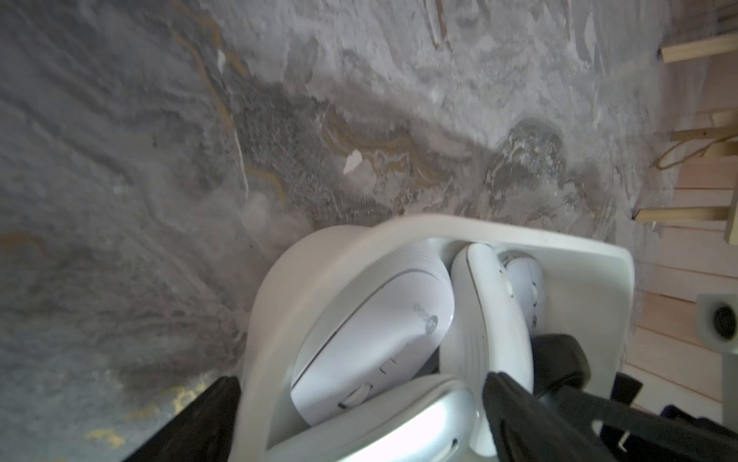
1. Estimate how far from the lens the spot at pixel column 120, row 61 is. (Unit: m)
Approximately 0.080 metres.
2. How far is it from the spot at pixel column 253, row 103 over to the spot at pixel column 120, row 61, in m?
Approximately 0.039 metres.
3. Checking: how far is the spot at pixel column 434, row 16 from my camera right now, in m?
Approximately 0.134 metres.
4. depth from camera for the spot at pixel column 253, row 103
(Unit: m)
Approximately 0.100 metres.
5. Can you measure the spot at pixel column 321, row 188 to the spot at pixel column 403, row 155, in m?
Approximately 0.049 metres.
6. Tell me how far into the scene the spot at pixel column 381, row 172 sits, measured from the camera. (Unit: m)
Approximately 0.133 metres.
